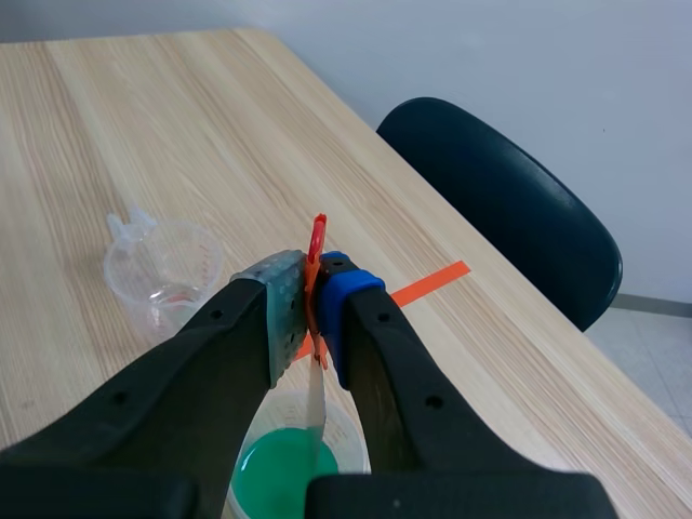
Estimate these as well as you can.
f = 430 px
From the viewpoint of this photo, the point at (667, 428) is 44 centimeters away.
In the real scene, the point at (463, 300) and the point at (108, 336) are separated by 37 centimeters, point to point.
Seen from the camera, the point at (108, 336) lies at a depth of 39 centimeters.
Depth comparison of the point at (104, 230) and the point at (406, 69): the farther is the point at (406, 69).
